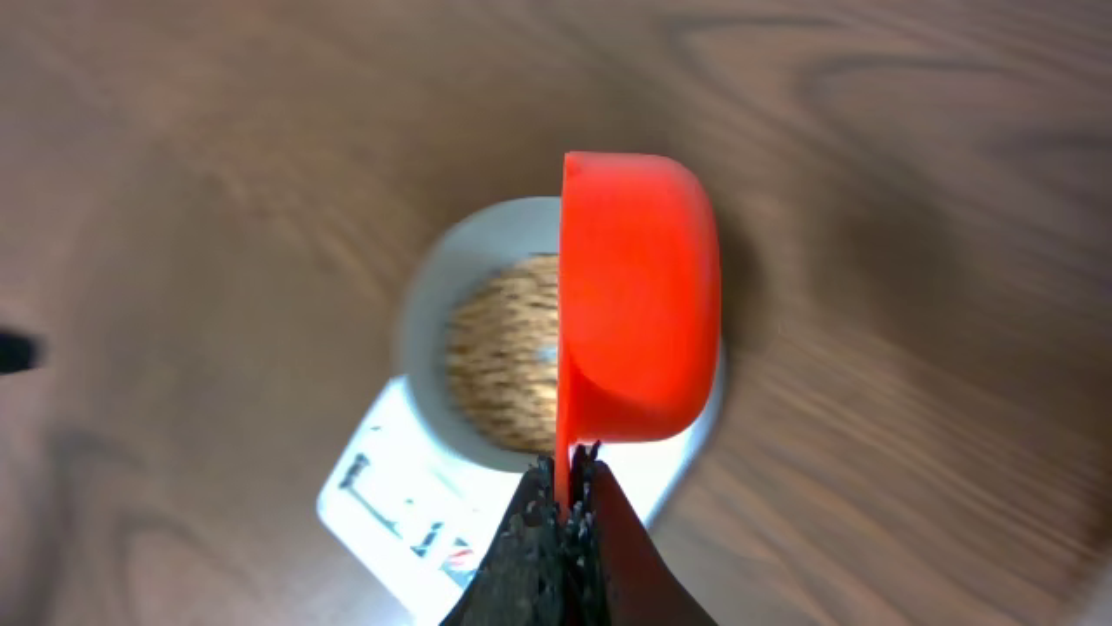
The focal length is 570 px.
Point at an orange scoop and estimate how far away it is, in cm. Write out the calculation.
Pixel: (638, 240)
Edge pixels: (636, 440), (642, 155)
Size in pixels = √((642 − 636)² + (440 − 155)²) = 285 px
True size ≈ 5.4 cm
Depth = focal length × true size ÷ size in pixels = 570 × 5.4 ÷ 285 = 10.8 cm
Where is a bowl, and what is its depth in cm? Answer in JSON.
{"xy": [508, 233], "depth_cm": 26.6}
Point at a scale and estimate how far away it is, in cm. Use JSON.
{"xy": [410, 503], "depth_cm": 29.6}
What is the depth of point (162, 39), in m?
0.509
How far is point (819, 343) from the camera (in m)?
0.279
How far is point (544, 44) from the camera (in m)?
0.381
